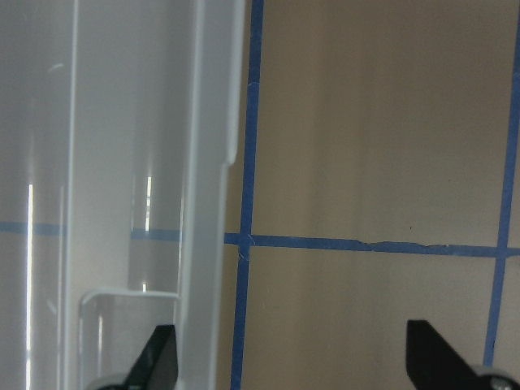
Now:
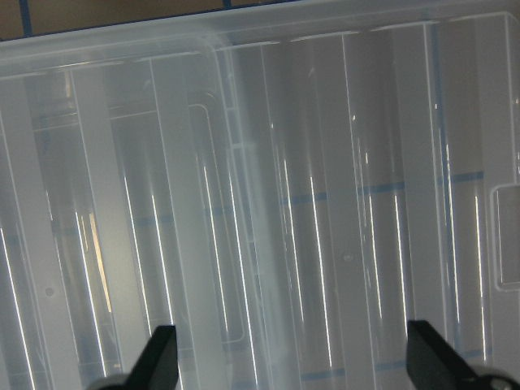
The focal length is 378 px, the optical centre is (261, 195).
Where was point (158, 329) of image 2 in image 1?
on the gripper
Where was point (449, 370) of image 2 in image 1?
on the gripper
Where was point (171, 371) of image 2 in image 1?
on the gripper
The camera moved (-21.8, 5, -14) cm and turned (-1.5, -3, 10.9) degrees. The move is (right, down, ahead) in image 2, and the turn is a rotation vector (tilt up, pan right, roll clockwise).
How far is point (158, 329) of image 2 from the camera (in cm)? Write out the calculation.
Same point in image 1: it moves with the camera, so can't triangulate
Estimated depth ≈ 14.2 cm
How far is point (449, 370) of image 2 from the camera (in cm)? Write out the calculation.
Same point in image 1: it moves with the camera, so can't triangulate
Estimated depth ≈ 11.1 cm
